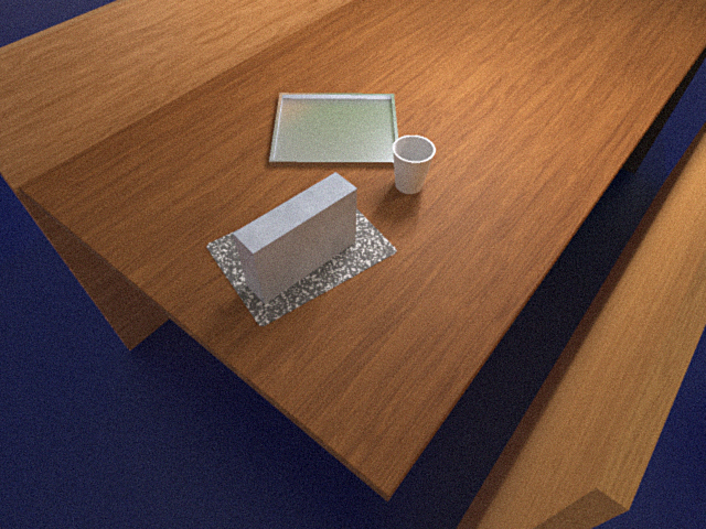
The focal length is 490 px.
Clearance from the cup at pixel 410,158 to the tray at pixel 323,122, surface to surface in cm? Around 3 cm
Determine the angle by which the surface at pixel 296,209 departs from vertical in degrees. Around 90°
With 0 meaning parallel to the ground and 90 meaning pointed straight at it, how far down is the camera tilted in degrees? Around 52°
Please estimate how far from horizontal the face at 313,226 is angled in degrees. Around 90°
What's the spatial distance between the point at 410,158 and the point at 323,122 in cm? Around 27 cm
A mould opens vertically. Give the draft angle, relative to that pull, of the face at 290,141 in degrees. Around 90°
